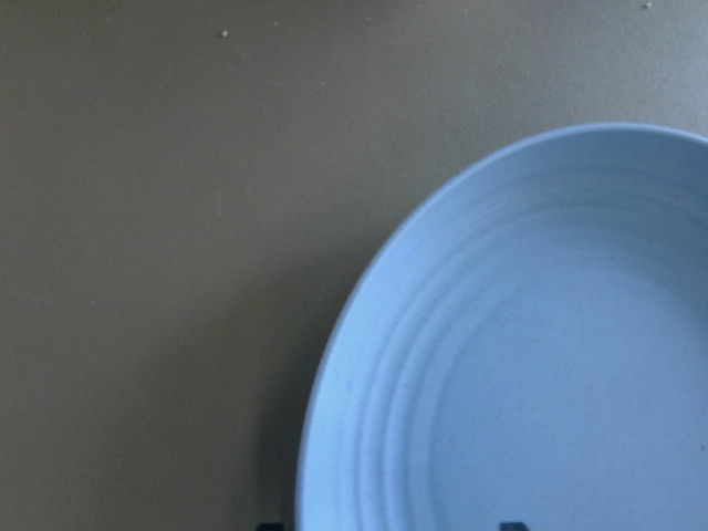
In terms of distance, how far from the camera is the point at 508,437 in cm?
17.6

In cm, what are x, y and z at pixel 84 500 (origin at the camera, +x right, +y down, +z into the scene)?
(-7.7, 6.7, 14.7)

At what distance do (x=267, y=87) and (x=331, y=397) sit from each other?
105 mm

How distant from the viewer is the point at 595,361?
0.19 metres

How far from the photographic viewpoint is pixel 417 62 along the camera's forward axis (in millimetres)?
190

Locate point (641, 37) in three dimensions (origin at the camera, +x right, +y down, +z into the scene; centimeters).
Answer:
(12.0, -9.7, 21.4)

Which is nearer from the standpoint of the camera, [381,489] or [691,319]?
[381,489]

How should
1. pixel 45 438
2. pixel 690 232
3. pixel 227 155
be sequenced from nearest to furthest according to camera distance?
pixel 45 438
pixel 227 155
pixel 690 232

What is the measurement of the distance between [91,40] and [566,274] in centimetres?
18.1

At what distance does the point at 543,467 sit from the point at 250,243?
0.12 metres

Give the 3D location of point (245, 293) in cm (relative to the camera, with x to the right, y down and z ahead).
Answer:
(-3.5, 0.8, 16.5)

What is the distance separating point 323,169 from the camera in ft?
0.58

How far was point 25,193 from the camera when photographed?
15.5 cm

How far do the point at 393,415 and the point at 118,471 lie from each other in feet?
0.28

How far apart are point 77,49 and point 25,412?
0.11 metres

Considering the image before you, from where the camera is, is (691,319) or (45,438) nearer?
(45,438)

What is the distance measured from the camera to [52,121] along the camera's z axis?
6.28 inches

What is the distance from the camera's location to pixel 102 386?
0.15 meters

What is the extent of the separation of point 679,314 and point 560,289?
4.9 centimetres

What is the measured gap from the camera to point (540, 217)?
0.18 m

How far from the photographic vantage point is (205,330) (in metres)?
0.16

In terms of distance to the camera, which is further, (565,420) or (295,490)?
(565,420)

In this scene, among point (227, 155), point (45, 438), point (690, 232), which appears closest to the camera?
point (45, 438)
